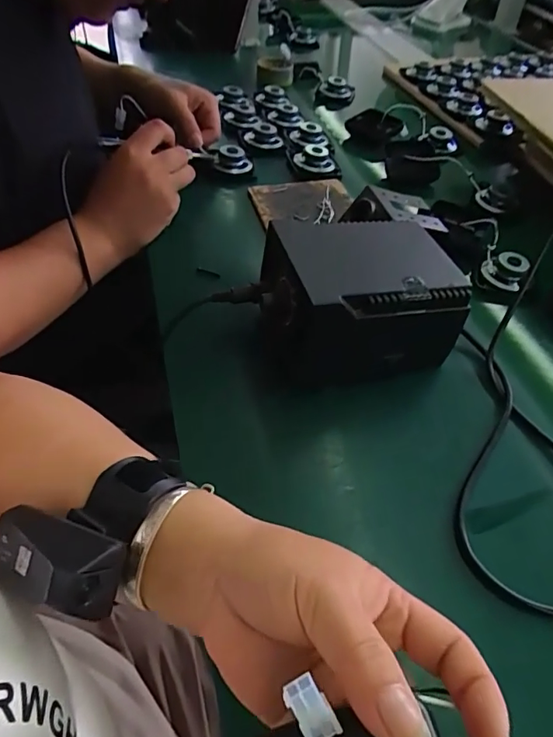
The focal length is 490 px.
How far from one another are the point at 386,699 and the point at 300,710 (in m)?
0.028

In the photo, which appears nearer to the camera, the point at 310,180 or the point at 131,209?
the point at 131,209

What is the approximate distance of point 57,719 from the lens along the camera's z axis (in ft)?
0.670

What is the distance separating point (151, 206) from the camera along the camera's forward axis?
1.696ft

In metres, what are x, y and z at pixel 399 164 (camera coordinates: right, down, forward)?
(0.166, -0.276, 0.662)

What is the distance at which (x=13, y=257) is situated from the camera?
1.452ft

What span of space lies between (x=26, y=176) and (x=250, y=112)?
400 mm

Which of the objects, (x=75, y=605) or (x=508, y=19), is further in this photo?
(x=508, y=19)

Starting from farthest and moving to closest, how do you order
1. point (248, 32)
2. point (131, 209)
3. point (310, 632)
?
point (248, 32) > point (131, 209) > point (310, 632)

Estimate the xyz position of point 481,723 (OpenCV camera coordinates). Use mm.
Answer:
(73, 126, 175)

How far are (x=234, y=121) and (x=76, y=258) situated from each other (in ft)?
1.298

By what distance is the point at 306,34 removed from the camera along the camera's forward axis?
0.986m

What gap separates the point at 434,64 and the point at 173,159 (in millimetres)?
609

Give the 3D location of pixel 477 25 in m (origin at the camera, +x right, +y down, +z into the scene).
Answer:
(0.521, -0.892, 1.275)

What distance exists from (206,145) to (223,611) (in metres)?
0.616

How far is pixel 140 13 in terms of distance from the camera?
1181mm

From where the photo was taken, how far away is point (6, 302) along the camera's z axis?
0.424 metres

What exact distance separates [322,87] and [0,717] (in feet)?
3.062

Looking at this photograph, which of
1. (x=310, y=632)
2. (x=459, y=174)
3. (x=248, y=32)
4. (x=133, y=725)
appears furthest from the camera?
(x=248, y=32)

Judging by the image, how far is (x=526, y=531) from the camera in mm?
329

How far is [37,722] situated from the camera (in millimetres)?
191

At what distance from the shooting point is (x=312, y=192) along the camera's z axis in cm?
61.1

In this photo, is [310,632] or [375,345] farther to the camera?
[375,345]
